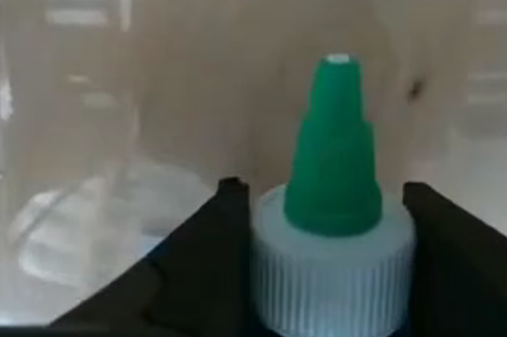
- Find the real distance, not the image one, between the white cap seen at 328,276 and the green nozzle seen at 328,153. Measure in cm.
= 1.7
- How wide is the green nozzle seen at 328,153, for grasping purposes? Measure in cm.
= 1.1
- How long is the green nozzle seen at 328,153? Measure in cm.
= 2.6
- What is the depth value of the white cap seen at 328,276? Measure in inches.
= 3.3
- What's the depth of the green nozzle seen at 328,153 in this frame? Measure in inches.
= 3.4
